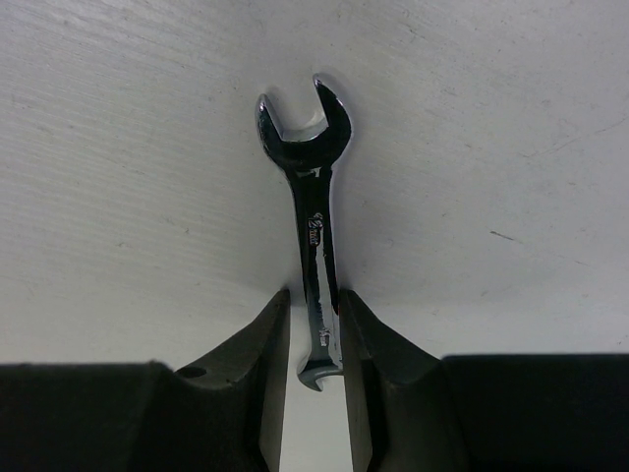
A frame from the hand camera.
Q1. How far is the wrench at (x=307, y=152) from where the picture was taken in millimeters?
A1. 103

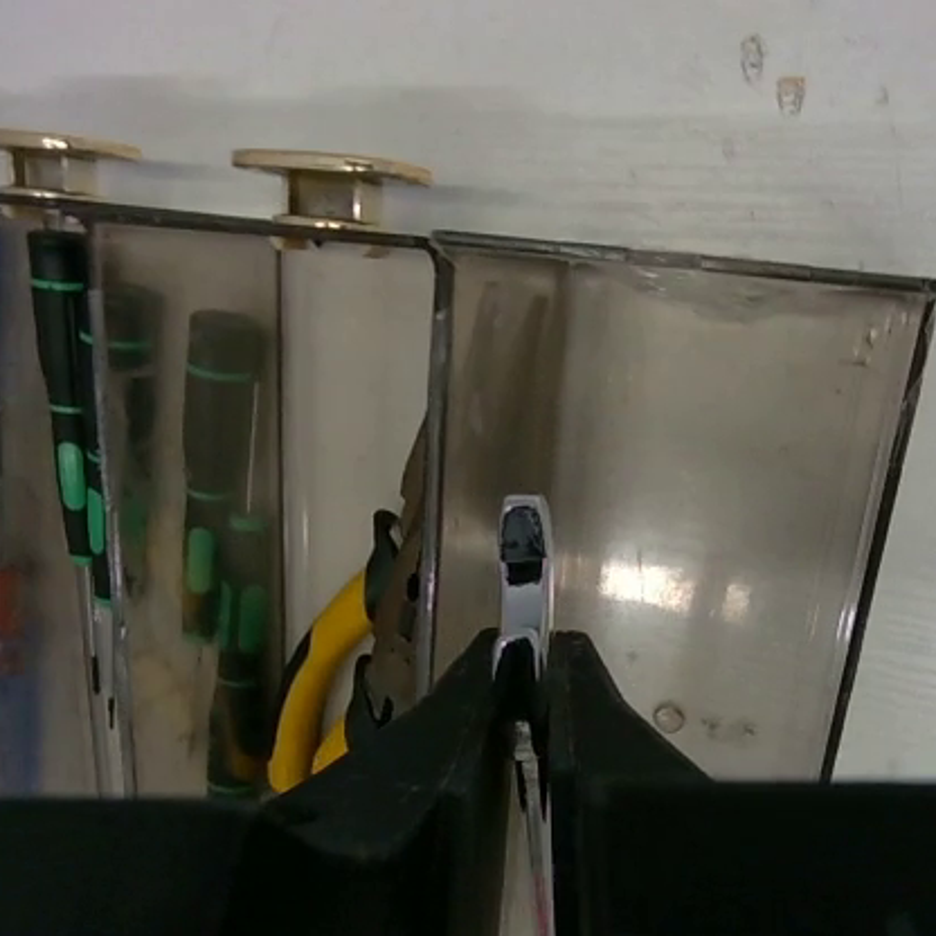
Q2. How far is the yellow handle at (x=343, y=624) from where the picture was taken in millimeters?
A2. 228

